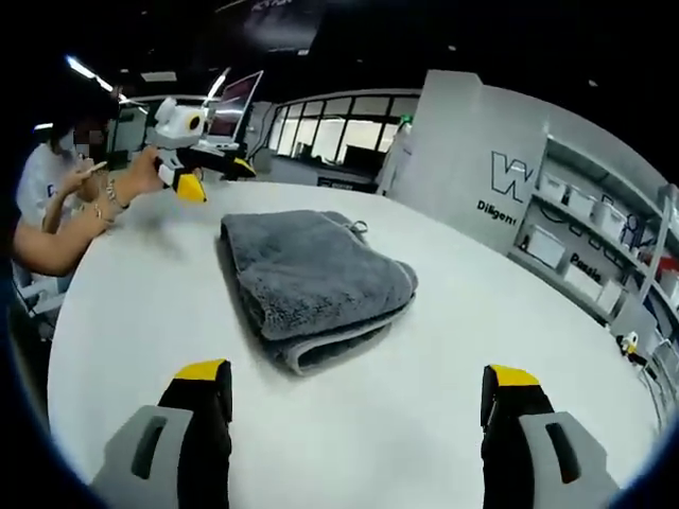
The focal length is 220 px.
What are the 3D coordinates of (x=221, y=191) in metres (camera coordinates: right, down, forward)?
(-0.364, -0.202, 0.531)

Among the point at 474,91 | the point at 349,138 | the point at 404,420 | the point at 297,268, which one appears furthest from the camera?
the point at 349,138

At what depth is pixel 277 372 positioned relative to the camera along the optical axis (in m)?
0.143

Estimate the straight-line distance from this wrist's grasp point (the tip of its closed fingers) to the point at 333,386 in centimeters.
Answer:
4.6

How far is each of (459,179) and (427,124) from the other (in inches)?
33.56

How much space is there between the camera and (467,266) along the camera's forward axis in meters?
0.497

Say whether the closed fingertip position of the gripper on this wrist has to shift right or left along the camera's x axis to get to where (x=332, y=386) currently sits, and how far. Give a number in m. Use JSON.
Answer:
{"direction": "left", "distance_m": 0.025}

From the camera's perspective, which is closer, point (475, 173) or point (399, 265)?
point (399, 265)

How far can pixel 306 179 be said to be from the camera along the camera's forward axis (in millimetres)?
2423

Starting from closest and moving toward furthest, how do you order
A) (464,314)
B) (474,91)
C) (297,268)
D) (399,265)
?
1. (297,268)
2. (399,265)
3. (464,314)
4. (474,91)

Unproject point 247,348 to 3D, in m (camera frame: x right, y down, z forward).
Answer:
(-0.081, 0.066, 0.153)

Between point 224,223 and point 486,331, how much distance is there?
15.24 inches

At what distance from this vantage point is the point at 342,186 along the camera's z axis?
2.585 meters

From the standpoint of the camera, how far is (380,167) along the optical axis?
355.3cm

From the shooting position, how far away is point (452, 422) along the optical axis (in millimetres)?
130

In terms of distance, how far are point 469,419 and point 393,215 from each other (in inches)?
28.43

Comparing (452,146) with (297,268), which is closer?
(297,268)

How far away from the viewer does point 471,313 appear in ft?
0.964

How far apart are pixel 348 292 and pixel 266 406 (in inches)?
4.12

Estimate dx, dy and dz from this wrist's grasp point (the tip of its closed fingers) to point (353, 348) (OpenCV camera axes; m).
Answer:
(-0.009, 0.019, 0.058)

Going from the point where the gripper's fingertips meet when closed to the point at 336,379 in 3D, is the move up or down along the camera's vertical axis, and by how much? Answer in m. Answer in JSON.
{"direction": "down", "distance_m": 0.032}

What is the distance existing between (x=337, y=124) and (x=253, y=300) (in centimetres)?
511.4

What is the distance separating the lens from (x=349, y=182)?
262.5cm

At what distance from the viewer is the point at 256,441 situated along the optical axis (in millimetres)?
91

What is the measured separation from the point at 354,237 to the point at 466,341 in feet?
0.637

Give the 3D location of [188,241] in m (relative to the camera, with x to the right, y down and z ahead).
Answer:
(-0.234, -0.032, 0.260)

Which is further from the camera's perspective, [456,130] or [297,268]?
[456,130]
